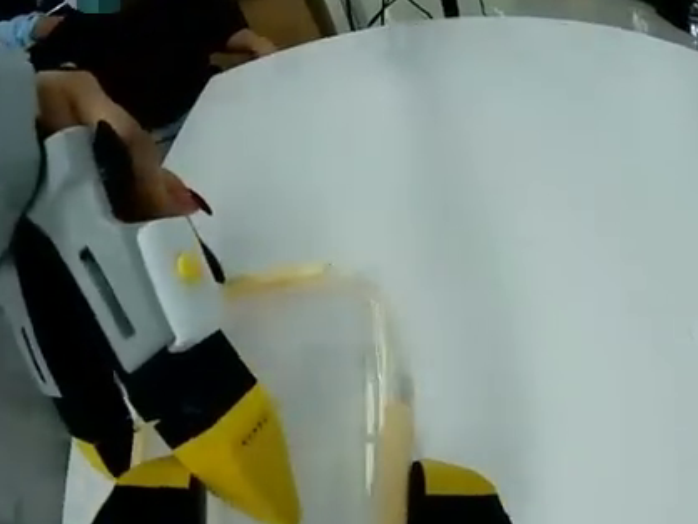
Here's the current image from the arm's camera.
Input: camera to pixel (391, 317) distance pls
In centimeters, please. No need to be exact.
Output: approx. 20 centimeters
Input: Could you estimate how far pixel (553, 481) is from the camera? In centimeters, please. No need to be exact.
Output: approx. 13 centimeters
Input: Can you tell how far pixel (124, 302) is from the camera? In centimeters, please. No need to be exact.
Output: approx. 7 centimeters
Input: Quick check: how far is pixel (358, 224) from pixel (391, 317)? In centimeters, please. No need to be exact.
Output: approx. 8 centimeters
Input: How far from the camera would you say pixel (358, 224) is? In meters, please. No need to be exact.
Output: approx. 0.25 meters
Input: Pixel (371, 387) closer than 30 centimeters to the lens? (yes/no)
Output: yes
